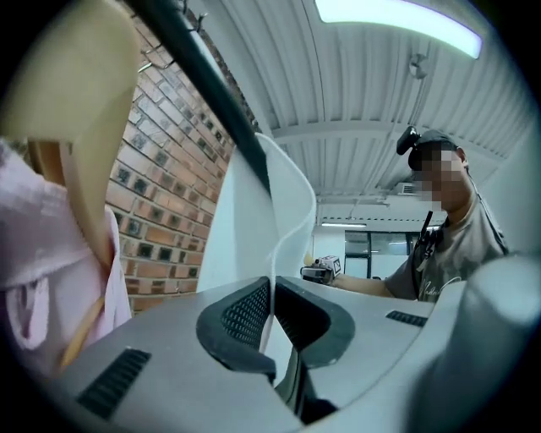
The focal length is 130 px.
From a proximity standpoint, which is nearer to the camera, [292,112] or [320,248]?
[292,112]

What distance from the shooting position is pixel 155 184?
344 mm

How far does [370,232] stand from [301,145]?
406.6 cm

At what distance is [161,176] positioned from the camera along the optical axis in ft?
1.177

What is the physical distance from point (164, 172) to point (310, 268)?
631 millimetres

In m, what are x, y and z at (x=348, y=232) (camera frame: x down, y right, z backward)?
(0.593, 2.796, -4.022)

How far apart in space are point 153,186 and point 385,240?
559.3cm

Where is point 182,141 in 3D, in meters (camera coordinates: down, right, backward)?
(-0.295, -0.345, -0.413)

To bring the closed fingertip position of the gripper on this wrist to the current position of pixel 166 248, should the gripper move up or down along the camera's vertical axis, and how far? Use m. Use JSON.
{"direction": "down", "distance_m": 0.066}

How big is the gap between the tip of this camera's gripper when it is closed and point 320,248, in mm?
4222

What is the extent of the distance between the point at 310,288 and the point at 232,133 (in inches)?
6.00

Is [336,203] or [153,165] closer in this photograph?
[153,165]

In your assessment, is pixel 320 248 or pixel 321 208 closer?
pixel 321 208

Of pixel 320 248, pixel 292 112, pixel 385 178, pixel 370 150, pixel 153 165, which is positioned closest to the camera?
pixel 153 165

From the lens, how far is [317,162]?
6.270ft

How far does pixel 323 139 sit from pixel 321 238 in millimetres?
3174

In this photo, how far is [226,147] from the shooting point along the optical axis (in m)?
0.667

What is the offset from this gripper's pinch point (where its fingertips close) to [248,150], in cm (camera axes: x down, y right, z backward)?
(-12.9, -3.2, -2.8)

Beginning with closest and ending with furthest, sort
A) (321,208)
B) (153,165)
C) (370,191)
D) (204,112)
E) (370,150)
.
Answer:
(153,165) < (204,112) < (370,150) < (370,191) < (321,208)

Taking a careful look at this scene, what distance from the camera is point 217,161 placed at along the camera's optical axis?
2.007 ft

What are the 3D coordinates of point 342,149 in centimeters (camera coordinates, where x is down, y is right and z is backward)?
(-93.6, 105.2, -154.9)

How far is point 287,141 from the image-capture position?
4.675 feet

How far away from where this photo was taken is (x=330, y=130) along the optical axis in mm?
1181

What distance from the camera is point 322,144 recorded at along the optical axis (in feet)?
5.118

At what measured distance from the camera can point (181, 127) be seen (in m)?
0.395

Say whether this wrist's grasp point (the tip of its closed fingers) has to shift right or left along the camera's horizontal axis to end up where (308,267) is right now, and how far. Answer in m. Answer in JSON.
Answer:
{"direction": "right", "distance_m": 0.141}

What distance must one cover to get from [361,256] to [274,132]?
450.3 cm
